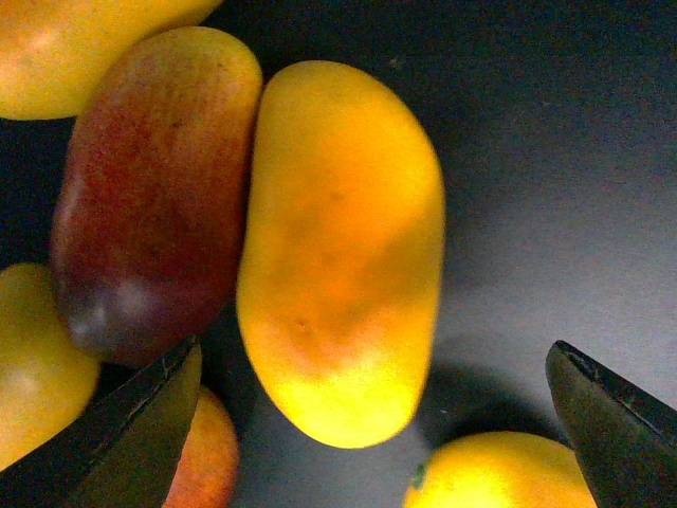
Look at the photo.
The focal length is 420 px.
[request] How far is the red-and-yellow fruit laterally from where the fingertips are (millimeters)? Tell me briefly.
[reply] My estimate is 61 mm left.
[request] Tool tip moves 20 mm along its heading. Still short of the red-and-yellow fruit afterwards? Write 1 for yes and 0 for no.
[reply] 1
